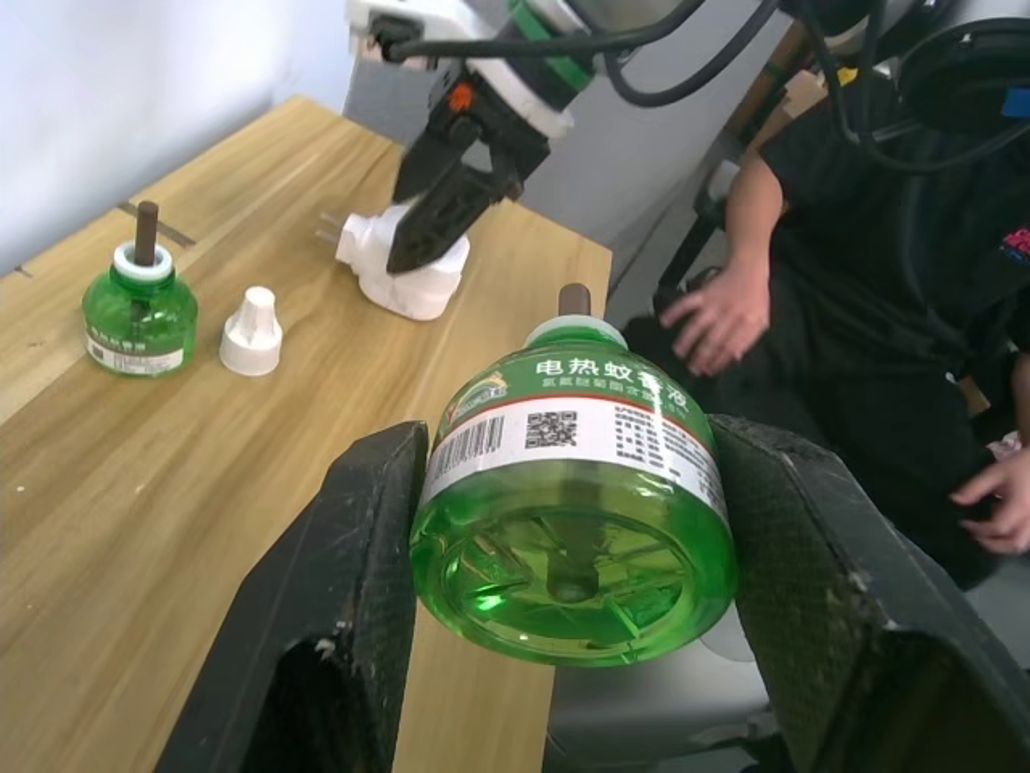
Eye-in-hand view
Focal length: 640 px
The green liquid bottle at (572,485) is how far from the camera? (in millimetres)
71 millimetres
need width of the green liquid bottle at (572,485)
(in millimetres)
39 millimetres
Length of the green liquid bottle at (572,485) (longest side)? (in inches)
2.2 inches
